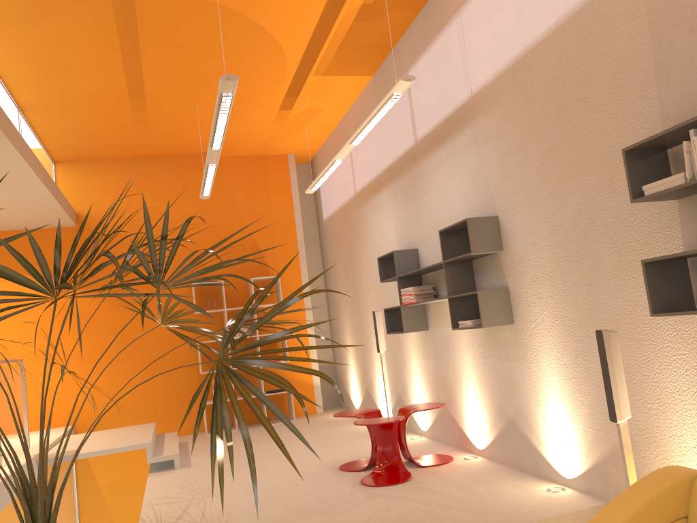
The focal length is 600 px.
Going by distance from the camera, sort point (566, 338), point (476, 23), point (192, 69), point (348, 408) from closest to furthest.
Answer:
point (566, 338), point (476, 23), point (192, 69), point (348, 408)

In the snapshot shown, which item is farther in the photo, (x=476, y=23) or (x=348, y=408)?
(x=348, y=408)

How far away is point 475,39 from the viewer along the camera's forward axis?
4.48 m

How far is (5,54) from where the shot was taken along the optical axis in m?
5.20

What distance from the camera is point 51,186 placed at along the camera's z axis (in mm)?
6458

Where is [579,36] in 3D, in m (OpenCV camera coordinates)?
(1.30, -1.27, 3.40)

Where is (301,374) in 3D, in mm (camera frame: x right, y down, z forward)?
(-671, 1630, 8682)

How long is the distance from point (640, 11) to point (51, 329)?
3138mm

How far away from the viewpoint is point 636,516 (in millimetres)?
2400

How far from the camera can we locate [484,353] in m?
4.75

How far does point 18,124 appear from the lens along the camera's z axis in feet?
20.5

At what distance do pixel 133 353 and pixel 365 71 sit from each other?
477 cm

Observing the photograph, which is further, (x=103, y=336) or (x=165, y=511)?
(x=103, y=336)

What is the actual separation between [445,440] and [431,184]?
2.35 metres

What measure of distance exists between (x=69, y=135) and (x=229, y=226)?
2396mm

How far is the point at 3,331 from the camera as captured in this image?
7709 mm

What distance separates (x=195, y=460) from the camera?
6254mm

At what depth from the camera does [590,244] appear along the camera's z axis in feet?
11.4

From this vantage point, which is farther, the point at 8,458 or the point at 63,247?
the point at 63,247

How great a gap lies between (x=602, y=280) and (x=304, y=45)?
12.0 ft

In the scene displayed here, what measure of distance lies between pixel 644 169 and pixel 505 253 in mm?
1572

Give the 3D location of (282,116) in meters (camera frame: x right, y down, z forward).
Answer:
(-0.81, -1.80, 7.47)

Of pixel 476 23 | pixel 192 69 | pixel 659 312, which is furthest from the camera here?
pixel 192 69
